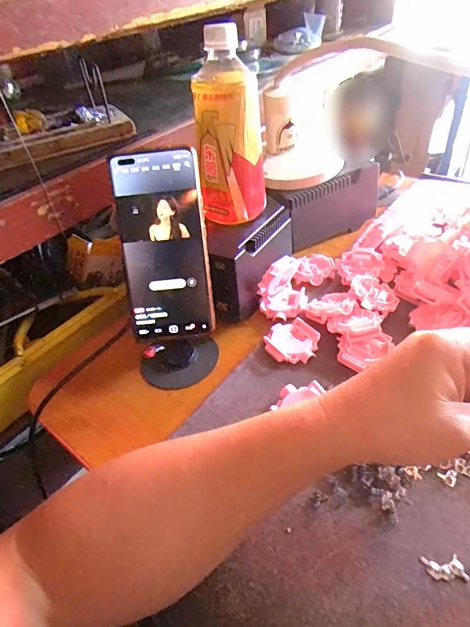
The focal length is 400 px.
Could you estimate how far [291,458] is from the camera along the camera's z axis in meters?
0.238

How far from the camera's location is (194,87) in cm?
39.1

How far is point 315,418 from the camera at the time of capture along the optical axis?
0.237m

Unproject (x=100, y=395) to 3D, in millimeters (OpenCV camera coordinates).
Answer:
(-134, 82, 402)

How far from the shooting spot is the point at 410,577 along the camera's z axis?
25.5 cm

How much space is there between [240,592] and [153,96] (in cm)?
76.3

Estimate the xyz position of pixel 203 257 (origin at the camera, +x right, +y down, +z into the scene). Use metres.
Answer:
(-0.028, -0.050, 0.358)

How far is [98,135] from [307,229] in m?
0.286

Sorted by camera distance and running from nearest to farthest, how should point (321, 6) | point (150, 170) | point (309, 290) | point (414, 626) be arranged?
point (414, 626) < point (150, 170) < point (309, 290) < point (321, 6)

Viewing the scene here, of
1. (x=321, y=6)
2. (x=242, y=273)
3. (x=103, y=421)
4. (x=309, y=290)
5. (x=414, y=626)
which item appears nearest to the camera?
(x=414, y=626)

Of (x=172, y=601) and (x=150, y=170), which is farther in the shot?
(x=150, y=170)

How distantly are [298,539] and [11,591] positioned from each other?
178mm

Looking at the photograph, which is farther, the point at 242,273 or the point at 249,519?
the point at 242,273

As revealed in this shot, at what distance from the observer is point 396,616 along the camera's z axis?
0.241m

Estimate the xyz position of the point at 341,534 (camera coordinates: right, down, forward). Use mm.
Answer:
(74, 153, 278)

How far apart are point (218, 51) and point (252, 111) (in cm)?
6.1

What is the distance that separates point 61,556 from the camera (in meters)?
0.234

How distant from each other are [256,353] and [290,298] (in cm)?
9.0

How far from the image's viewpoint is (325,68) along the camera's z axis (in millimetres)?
657

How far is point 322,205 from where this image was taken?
0.532m

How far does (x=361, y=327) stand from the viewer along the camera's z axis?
39.1cm

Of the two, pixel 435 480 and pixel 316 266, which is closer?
pixel 435 480

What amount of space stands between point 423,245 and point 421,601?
0.334m
